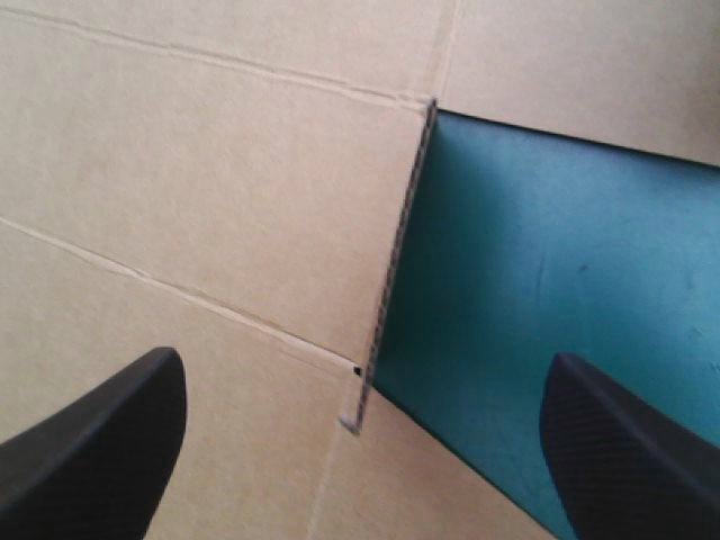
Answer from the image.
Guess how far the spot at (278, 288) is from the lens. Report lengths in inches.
9 inches
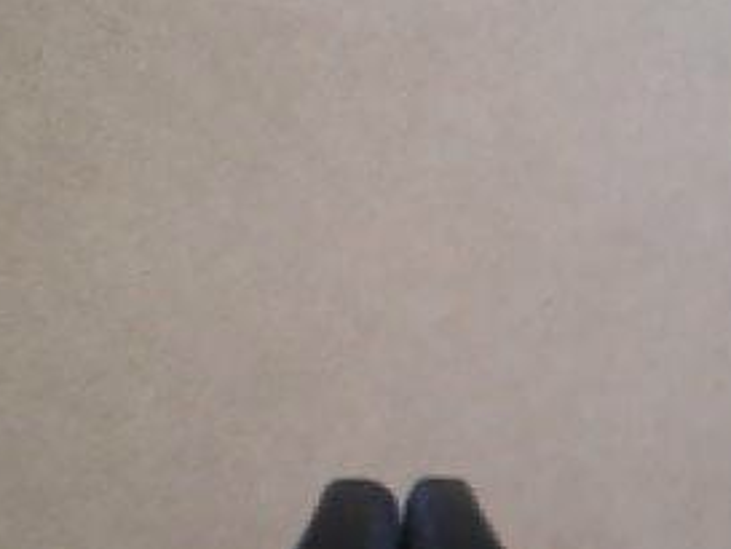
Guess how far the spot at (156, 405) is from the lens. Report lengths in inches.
13 inches
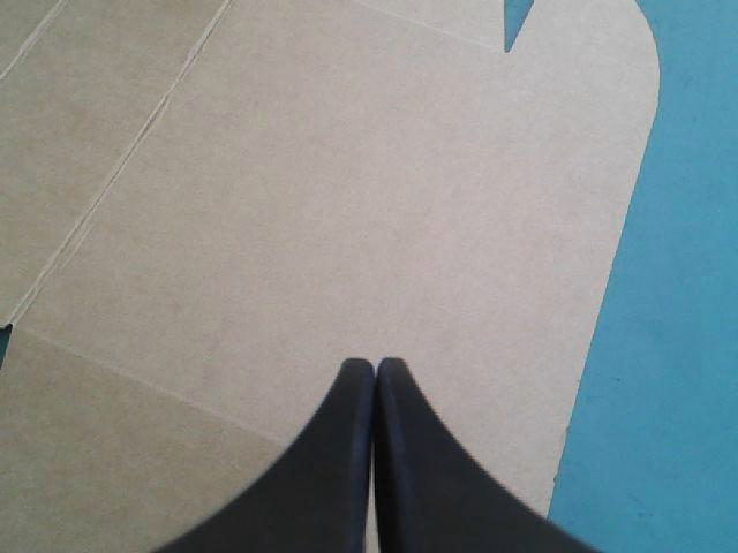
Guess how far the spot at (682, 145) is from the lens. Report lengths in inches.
14 inches
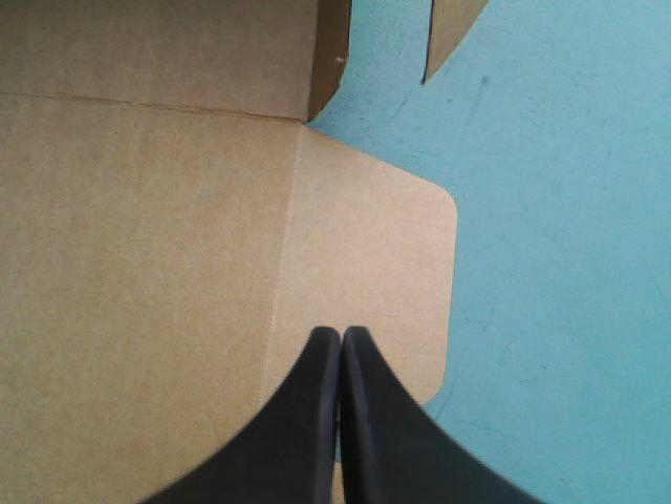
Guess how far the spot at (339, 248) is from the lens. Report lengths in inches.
14 inches
